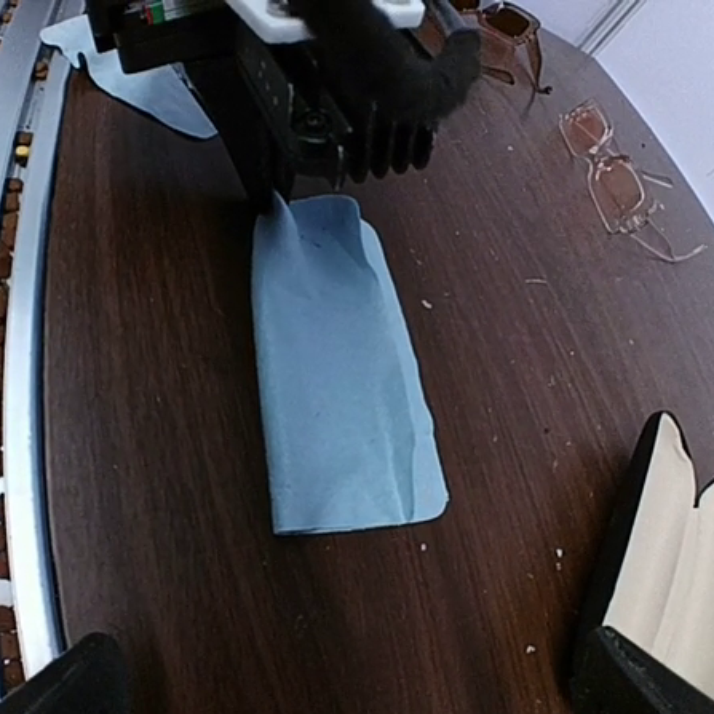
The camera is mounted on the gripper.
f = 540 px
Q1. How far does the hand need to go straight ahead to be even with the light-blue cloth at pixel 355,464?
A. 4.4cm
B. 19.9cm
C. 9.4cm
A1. C.

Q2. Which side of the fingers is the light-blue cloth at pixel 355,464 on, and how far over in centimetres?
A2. 0.2cm right.

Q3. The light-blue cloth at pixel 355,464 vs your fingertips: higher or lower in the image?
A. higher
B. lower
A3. A.

